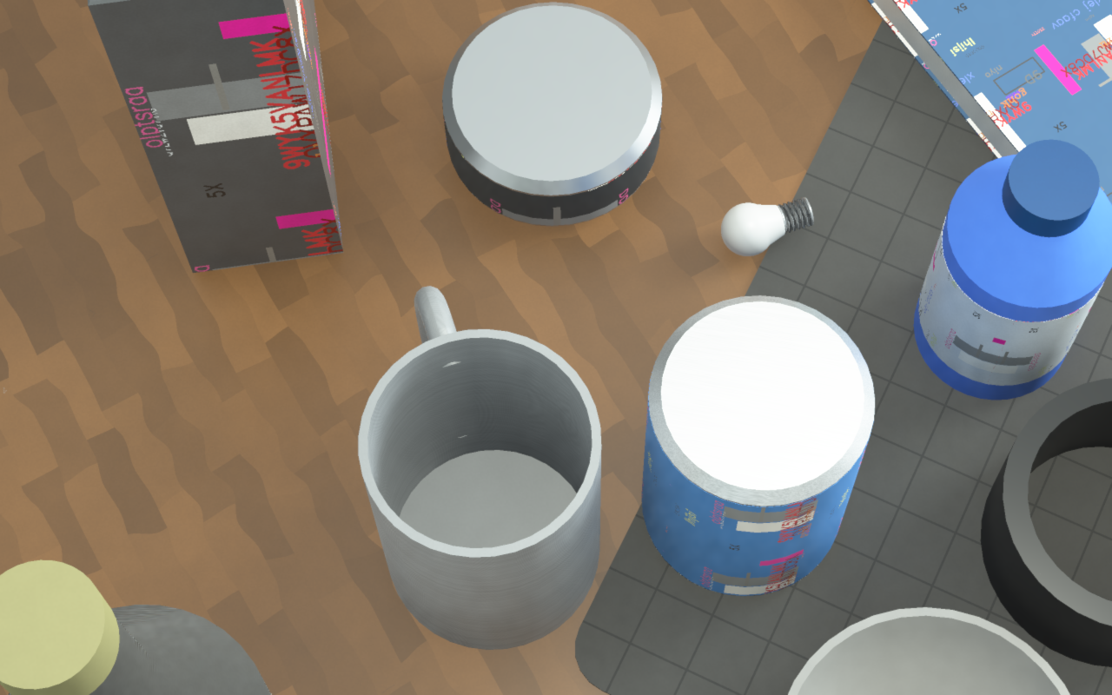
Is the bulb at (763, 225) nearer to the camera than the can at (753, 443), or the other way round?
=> the can
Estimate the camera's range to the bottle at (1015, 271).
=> 75.3 cm
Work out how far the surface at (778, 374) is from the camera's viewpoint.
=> 72.5 cm
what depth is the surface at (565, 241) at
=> 86.8 cm
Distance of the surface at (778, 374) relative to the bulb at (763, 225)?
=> 13.4 cm
